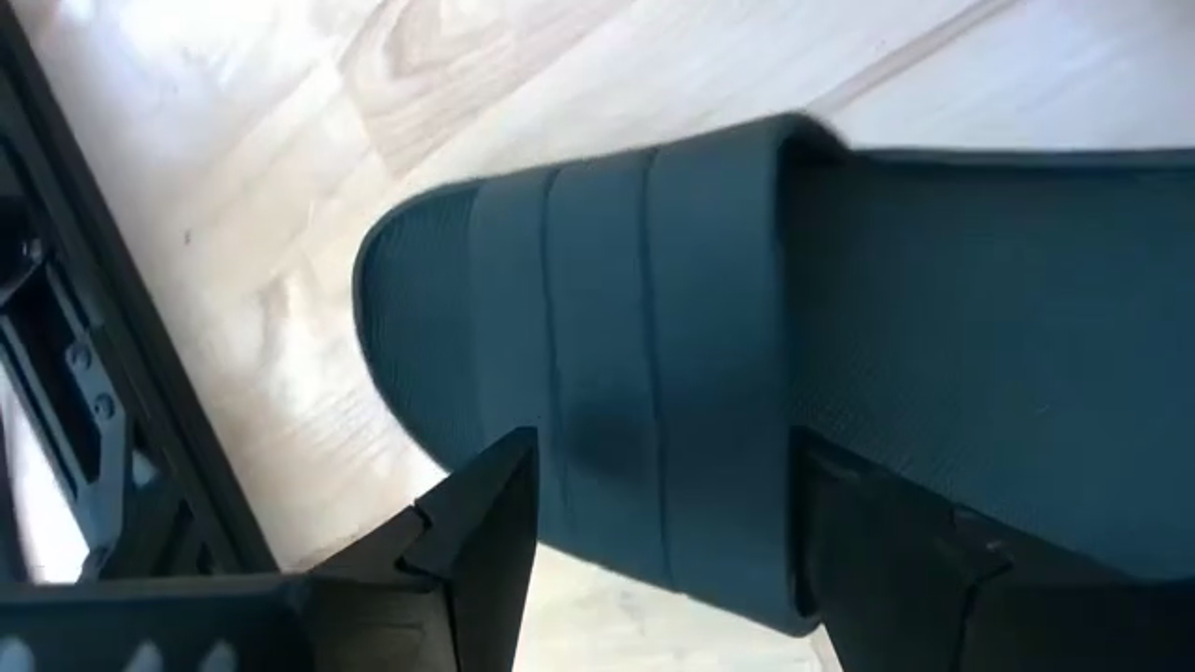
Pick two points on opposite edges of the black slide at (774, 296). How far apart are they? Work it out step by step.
Actual span ≈ 9.0 cm
Edges: (774, 118), (774, 626)
Span in the image = 626 - 118 = 508 px
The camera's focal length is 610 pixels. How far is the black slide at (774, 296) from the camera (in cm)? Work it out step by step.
Distance from the camera = focal length × actual span / span in the image = 610 × 9.0 / 508 = 10.8 cm
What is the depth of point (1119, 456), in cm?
12.0
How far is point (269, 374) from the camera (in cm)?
22.4
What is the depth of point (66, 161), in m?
0.24
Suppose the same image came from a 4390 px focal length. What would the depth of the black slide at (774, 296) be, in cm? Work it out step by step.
Distance from the camera = focal length × actual span / span in the image = 4390 × 9.0 / 508 = 77.8 cm
